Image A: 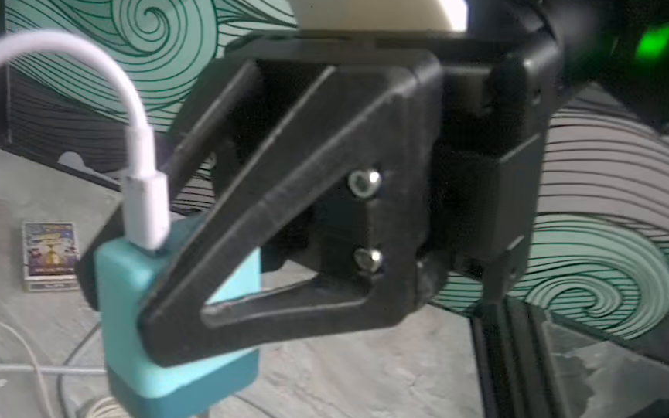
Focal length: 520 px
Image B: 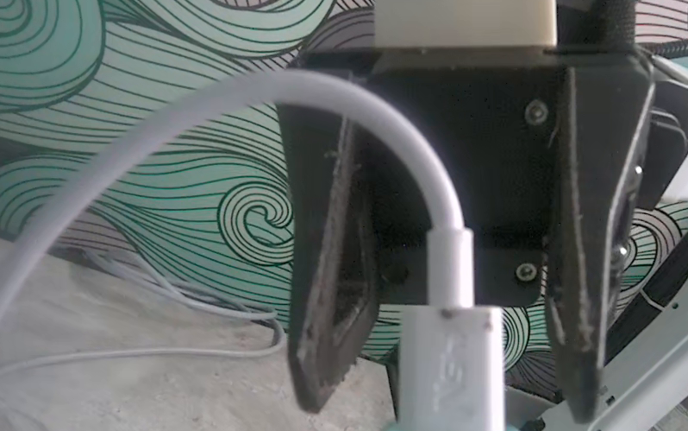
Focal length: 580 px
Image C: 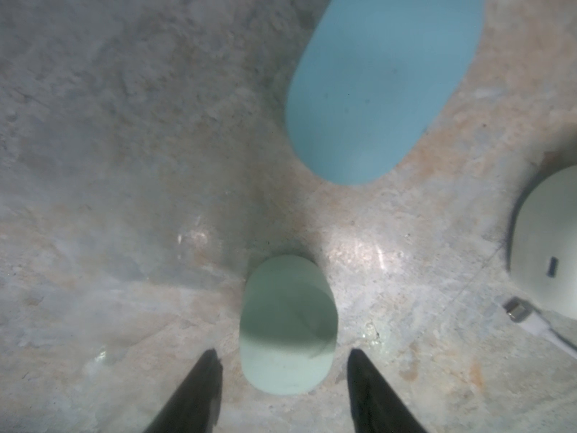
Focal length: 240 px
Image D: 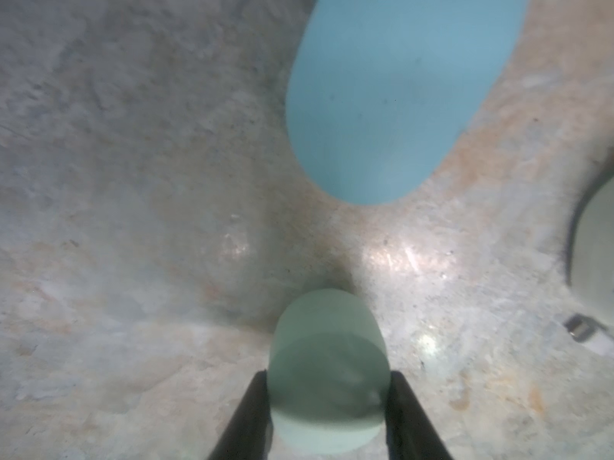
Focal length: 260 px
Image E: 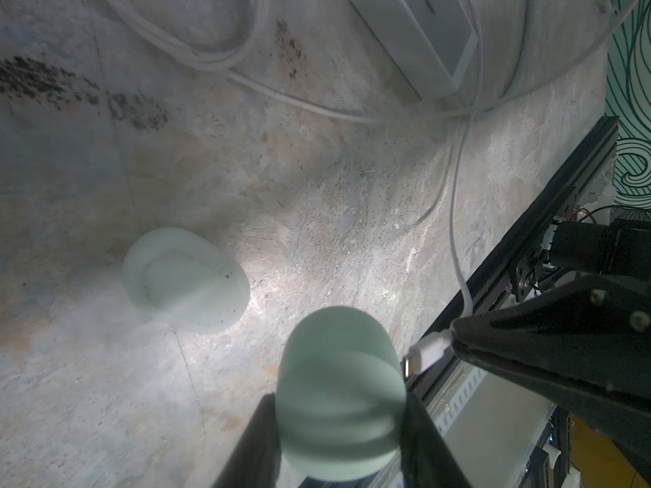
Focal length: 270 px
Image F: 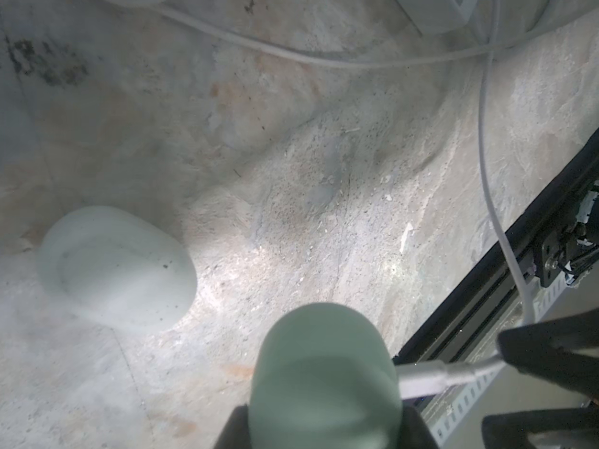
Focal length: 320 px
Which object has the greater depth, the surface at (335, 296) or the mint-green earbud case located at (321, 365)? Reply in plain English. The surface at (335, 296) is the farther one.
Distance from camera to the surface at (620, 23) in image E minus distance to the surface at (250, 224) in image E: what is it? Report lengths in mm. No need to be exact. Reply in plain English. My estimate is 244 mm.
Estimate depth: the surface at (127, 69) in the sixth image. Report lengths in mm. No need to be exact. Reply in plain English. 140 mm from the camera.
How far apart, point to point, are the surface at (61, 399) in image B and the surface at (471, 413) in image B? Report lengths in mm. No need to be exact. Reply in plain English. Somewhere around 498 mm.
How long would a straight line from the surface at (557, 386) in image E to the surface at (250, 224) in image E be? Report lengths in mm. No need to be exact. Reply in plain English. Best guess: 159 mm.
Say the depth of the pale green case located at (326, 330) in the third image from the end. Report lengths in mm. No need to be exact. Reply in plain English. Close to 76 mm.
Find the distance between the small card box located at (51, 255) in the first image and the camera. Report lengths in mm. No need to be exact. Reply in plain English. It's roughly 492 mm from the lens.
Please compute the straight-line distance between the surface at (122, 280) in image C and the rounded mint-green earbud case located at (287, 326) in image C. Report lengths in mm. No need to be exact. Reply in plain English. Approximately 83 mm.
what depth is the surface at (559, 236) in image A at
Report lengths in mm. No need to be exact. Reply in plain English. That's 736 mm.
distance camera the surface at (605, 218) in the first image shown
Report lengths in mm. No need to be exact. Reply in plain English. Estimated at 722 mm.
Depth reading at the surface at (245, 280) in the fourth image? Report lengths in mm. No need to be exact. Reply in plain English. Around 105 mm.
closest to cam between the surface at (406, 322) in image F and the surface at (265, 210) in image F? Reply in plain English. The nearer one is the surface at (265, 210) in image F.
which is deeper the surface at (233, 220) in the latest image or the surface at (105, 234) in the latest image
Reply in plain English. The surface at (233, 220) in the latest image is the more distant one.
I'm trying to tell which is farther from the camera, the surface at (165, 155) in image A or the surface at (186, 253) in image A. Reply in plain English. the surface at (165, 155) in image A
